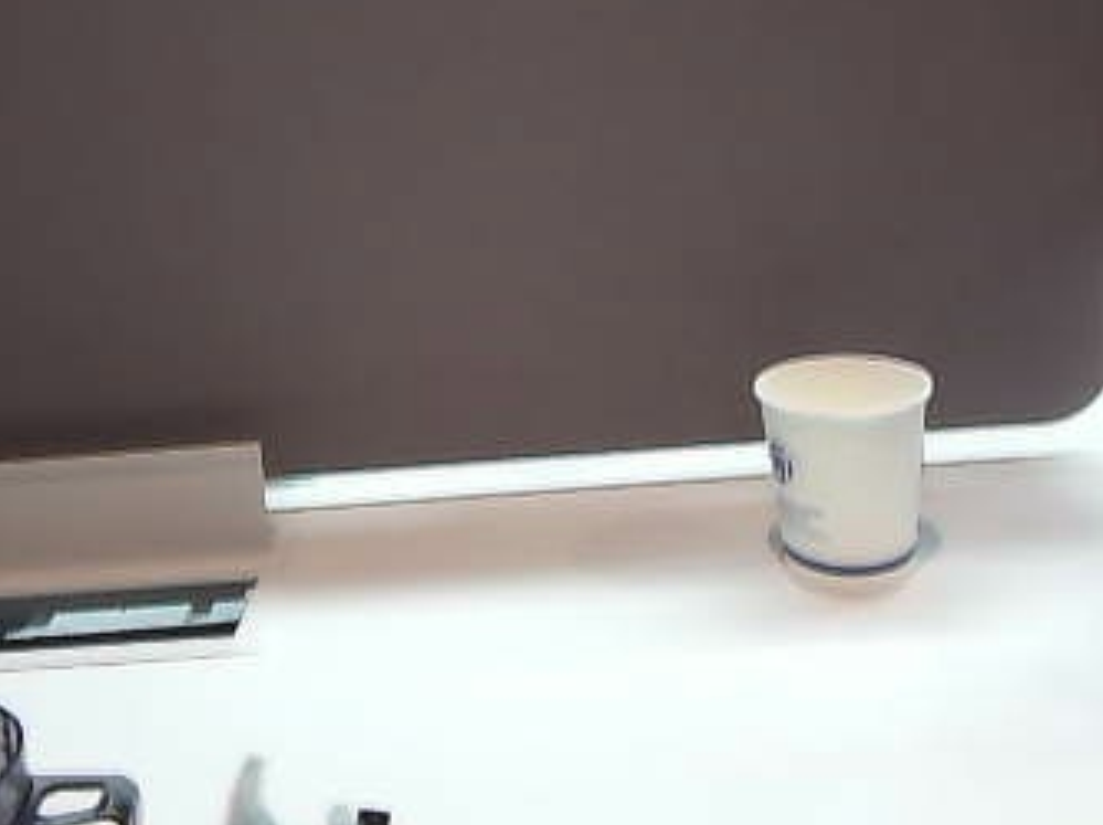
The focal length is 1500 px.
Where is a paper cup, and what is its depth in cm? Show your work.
Pixel: (839, 409)
Opposite edges: (844, 356), (844, 571)
Size in pixels = 571 - 356 = 215 px
Actual size ≈ 9.5 cm
Depth = focal length * actual size / size in pixels = 1500 * 9.5 / 215 = 66.3 cm
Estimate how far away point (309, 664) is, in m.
0.632
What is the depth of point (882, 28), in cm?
70.0
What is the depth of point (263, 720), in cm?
59.0
